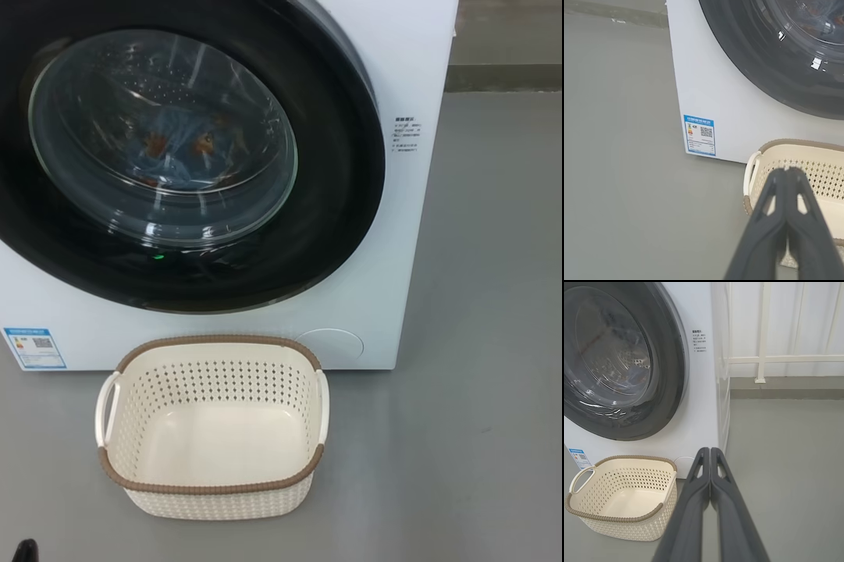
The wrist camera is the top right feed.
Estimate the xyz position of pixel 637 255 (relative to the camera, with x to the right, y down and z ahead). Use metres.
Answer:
(-0.107, 0.195, 0.554)

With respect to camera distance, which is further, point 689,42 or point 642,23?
point 642,23

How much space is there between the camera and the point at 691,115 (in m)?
0.638

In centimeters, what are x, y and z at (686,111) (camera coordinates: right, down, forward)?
(-3.4, -5.9, 63.5)

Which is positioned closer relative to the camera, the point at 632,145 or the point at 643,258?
the point at 643,258

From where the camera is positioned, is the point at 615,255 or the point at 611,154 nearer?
the point at 615,255

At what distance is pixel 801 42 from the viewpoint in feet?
1.546

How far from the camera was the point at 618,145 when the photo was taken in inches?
30.66

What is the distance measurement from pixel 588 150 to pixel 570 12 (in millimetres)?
996

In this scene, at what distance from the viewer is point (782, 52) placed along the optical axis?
1.537 ft

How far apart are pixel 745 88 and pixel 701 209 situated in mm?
258

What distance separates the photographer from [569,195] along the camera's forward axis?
0.670m

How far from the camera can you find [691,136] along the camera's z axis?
0.679m

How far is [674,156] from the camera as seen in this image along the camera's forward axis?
740mm

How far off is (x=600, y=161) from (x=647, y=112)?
200mm

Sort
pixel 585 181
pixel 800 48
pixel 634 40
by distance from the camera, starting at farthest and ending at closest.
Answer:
1. pixel 634 40
2. pixel 585 181
3. pixel 800 48

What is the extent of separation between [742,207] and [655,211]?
166 millimetres

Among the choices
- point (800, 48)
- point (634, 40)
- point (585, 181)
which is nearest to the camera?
point (800, 48)

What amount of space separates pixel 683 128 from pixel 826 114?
1.040ft

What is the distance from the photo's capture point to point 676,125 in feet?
2.709

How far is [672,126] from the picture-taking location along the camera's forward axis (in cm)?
82.3

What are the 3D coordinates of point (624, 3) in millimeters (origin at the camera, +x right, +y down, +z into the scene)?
(-338, -597, 1379)

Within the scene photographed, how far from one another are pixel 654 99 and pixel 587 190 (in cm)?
34.9
